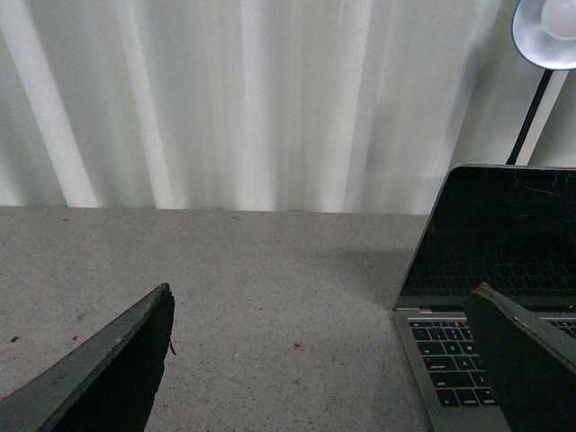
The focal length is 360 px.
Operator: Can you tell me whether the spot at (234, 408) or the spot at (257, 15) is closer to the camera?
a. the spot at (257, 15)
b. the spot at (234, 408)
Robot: b.
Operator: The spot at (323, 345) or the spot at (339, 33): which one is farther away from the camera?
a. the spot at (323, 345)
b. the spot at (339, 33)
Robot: b.
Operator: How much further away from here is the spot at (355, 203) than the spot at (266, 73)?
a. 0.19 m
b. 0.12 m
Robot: b.
